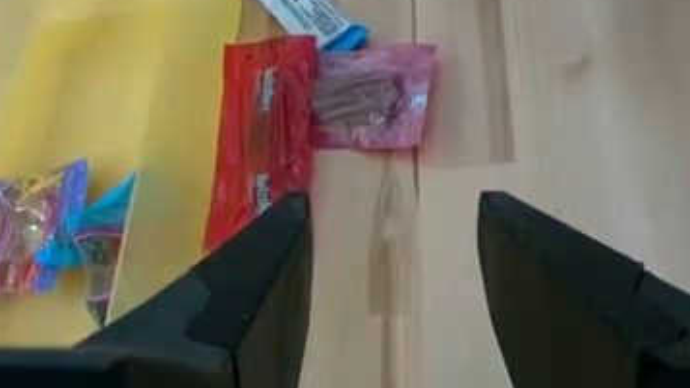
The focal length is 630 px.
Operator: To approach the red foil packet near 263,168 from the side away from the purple packet near 18,209, do I come in from the right or left, in the camera view?
[A] right [B] left
Robot: A
Operator: If this photo were turned upside down, would the purple packet near 18,209 show up to the right or left of the red foil packet near 263,168?
[A] right [B] left
Robot: A
